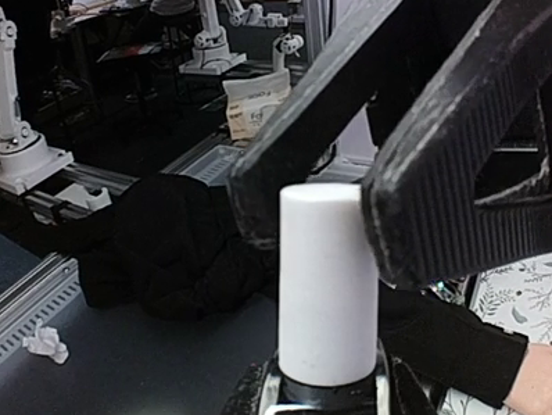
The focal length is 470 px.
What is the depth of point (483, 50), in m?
0.071
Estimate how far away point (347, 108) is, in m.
0.096
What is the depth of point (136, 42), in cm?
325.5
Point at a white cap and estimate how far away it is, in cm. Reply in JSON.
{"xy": [326, 261], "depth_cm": 6.5}
